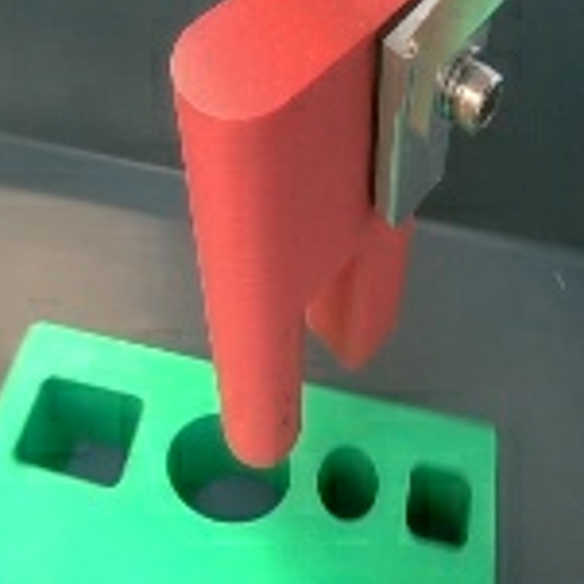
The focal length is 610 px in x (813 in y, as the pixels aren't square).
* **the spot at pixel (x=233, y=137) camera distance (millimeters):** 100
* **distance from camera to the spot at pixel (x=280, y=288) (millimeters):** 126
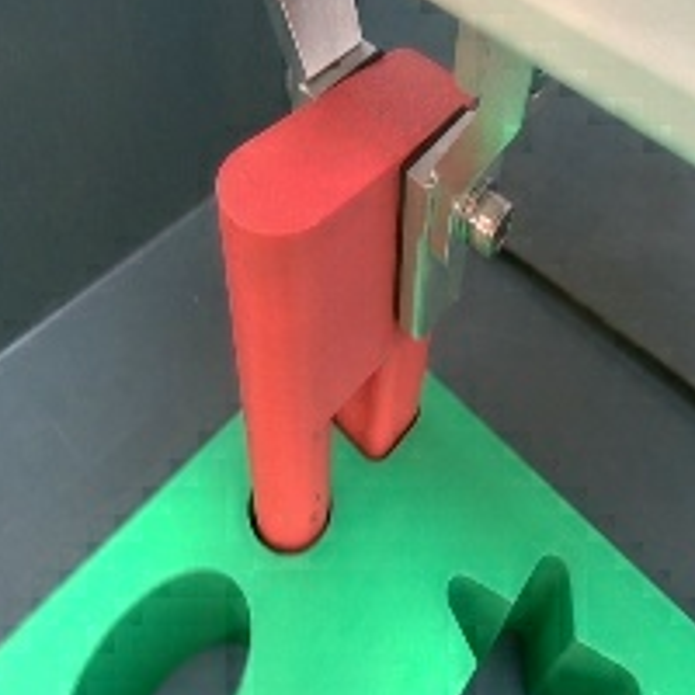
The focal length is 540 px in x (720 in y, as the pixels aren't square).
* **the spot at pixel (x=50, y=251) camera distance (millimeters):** 272
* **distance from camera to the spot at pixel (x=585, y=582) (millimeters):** 163
